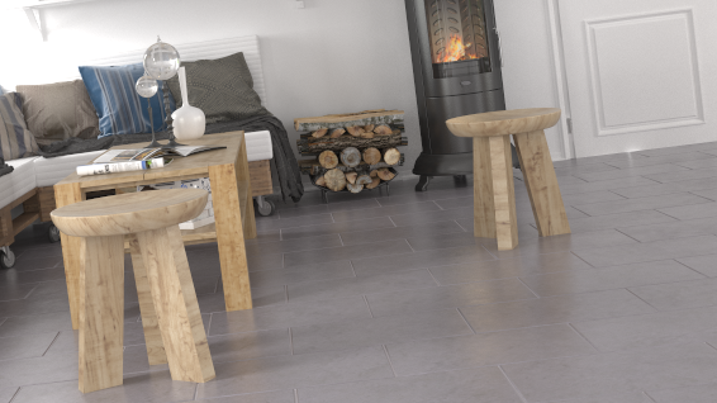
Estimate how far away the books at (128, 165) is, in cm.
394.5
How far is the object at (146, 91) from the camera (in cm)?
480.5
